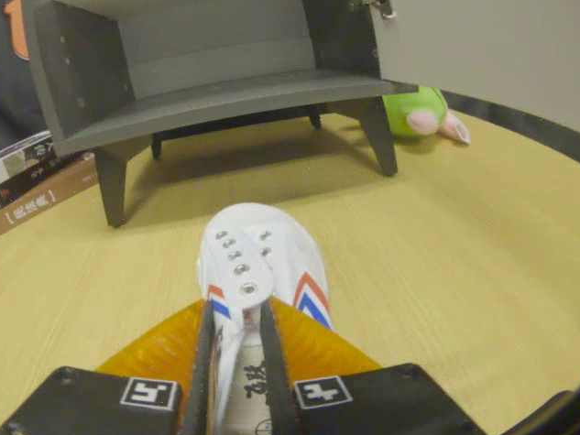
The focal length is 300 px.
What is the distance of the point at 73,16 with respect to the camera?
20.5cm

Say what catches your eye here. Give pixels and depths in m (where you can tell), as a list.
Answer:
- white shoe [258,265]
- open shoe cabinet [203,36]: 0.417 m

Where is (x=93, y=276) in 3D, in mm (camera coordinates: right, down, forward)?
(-201, 78, 256)

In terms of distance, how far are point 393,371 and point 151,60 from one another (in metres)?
0.581

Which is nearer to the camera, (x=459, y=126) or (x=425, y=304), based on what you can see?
(x=425, y=304)

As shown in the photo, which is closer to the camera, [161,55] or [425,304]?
[425,304]

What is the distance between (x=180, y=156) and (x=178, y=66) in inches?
8.28

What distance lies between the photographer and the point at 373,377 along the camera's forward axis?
0.252 feet

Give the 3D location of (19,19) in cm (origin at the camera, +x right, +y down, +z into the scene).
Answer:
(-68.5, -59.5, 32.9)

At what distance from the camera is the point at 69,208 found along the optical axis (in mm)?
389

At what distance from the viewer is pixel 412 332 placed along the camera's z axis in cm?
18.7

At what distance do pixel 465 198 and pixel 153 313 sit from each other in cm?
37.3

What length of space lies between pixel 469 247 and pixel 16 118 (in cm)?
100.4

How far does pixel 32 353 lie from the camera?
0.154m

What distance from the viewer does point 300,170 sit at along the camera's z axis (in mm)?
448

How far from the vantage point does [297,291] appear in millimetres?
168

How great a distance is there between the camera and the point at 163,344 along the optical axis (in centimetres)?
10.3

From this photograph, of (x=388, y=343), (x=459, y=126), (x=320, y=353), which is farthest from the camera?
(x=459, y=126)
